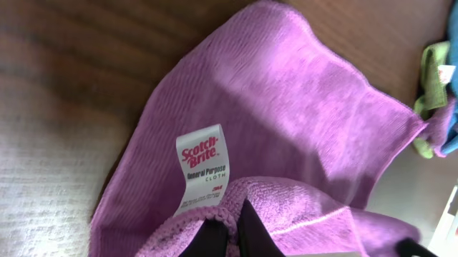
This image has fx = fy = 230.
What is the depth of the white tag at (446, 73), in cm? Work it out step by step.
Real size ≈ 2.3 cm
Endpoints: (446, 65), (446, 83)
Size in the image = 83 − 65 = 18 px
Depth = focal length × real size ÷ size in the image = 230 × 2.3 ÷ 18 = 29.4 cm
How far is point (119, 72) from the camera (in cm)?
10.6
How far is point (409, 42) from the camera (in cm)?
26.3
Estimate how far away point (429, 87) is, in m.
0.291
